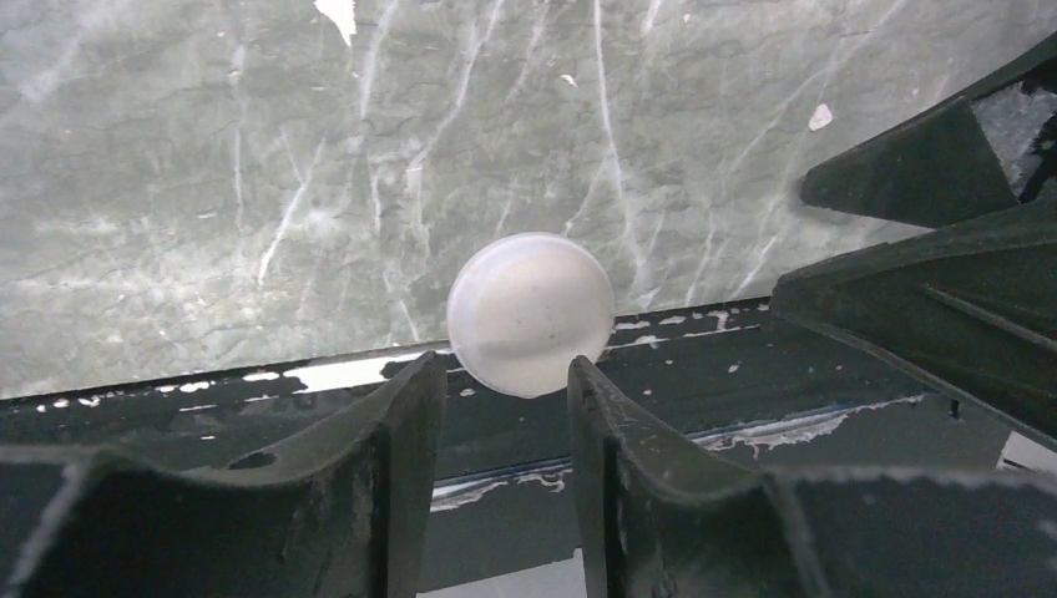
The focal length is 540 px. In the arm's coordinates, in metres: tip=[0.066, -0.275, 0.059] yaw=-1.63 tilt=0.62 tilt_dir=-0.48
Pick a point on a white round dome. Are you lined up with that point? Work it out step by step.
White round dome: at (530, 298)
Where the gripper would land if it went straight down: (476, 314)
Error right in the image ≈ 0.018 m
Error up in the image ≈ 0.006 m
Image right, in the arm's axes = (cos(yaw), sin(yaw)) = (cos(-1.63), sin(-1.63)) = (-0.059, -0.998)
Image up, in the arm's axes = (-sin(yaw), cos(yaw)) = (0.998, -0.059)
Move = error right · image right + error up · image up = 0.018 · (-0.059, -0.998) + 0.006 · (0.998, -0.059) = (0.005, -0.018) m
New position = tip + move = (0.066, -0.275) + (0.005, -0.018) = (0.071, -0.293) m
Length of the move = √(0.005² + (-0.018)²) = 0.019 m
Lined up (within 0.02 m)? 0.019 < 0.02, so yes
